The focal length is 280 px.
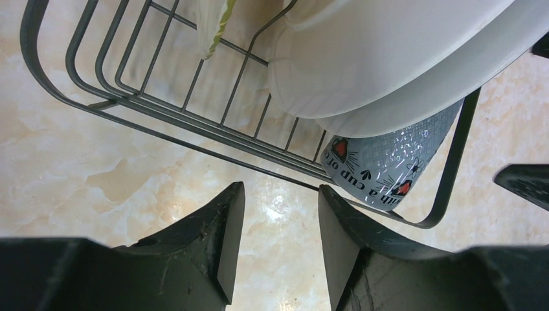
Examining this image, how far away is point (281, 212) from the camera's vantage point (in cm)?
27.5

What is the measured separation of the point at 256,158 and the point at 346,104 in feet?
0.448

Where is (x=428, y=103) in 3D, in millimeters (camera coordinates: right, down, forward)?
(65, -23, 120)

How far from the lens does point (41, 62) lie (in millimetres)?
186

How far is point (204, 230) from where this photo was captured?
8.3cm

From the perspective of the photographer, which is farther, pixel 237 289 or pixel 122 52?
pixel 237 289

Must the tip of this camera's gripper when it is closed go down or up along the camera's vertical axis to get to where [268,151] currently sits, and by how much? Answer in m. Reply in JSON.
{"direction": "up", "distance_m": 0.023}

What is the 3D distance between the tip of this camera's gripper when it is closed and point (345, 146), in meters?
0.070

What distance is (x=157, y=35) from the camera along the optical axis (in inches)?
8.41

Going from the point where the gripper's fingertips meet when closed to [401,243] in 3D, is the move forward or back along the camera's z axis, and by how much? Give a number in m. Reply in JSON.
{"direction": "back", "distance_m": 0.076}

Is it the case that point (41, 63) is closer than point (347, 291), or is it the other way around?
point (347, 291)

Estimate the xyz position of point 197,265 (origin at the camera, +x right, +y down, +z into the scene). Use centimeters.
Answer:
(-2.0, 2.6, 6.6)

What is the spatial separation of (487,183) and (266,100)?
36.7 cm

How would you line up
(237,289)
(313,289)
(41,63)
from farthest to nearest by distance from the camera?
(313,289)
(237,289)
(41,63)

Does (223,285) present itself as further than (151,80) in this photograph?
No

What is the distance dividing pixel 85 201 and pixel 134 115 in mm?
73

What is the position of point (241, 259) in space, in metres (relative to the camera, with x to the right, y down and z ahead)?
(-0.036, 0.098, 0.263)

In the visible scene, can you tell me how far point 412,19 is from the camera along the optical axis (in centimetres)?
11.1

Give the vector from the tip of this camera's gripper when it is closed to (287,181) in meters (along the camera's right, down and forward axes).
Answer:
(0.008, 0.006, 0.124)

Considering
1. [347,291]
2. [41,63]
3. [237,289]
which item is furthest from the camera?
[237,289]

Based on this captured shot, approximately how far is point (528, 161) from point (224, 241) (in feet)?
1.815

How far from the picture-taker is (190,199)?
23.7 centimetres

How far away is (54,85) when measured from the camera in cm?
19.1

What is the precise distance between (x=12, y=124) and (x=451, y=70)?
257mm

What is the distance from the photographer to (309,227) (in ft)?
0.952

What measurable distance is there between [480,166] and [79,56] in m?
0.486

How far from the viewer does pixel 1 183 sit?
0.608 feet
